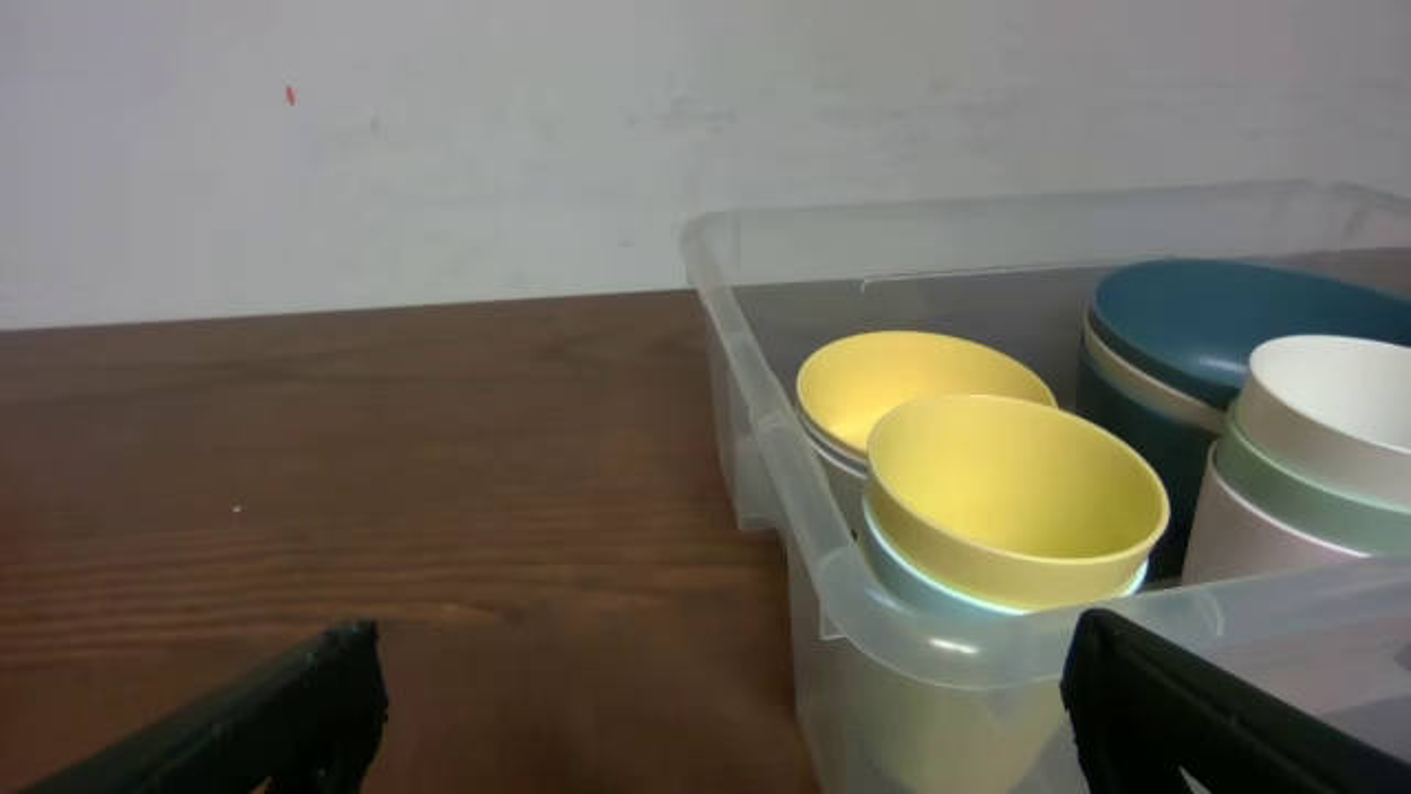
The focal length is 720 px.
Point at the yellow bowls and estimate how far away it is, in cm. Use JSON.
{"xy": [1013, 506], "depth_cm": 22.0}
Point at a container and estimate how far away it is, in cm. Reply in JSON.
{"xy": [759, 420], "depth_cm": 20.8}
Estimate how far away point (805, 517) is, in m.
0.172
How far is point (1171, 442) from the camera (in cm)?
30.5
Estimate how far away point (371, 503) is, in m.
0.384
